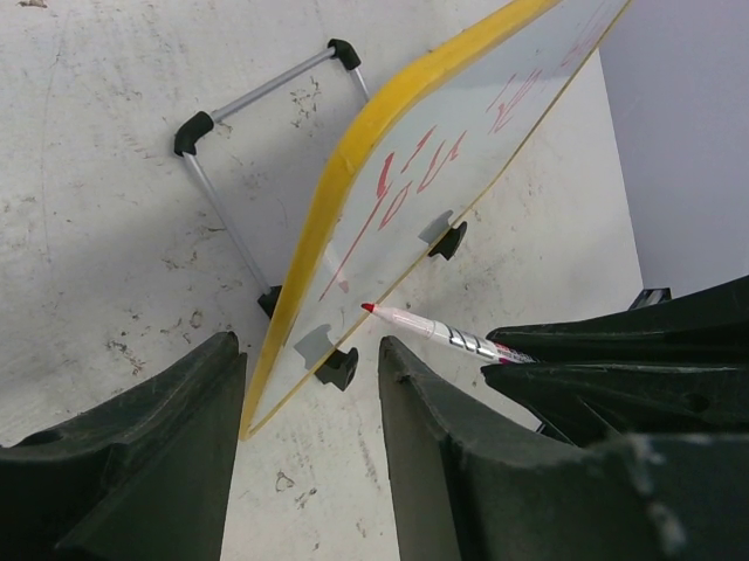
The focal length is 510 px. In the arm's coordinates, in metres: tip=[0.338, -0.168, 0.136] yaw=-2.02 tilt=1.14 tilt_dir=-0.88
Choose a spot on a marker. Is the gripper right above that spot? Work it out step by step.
Marker: at (432, 330)
Spot straight below the gripper: (280, 343)
Gap right in the image ~ 0.089 m
Gap up in the image ~ 0.005 m
Image right, in the arm's axes = (cos(yaw), sin(yaw)) = (cos(-2.02), sin(-2.02)) = (-0.434, -0.901)
Image up, in the arm's axes = (-sin(yaw), cos(yaw)) = (0.901, -0.434)
Move = gap right * image right + gap up * image up = 0.089 * (-0.434, -0.901) + 0.005 * (0.901, -0.434) = (-0.034, -0.082) m
Goal = tip + move = (0.338, -0.168) + (-0.034, -0.082) = (0.304, -0.250) m
Distance to move = sqrt((-0.034)**2 + (-0.082)**2) = 0.089 m
Lined up (within 0.02 m)? 0.089 >= 0.02, so no
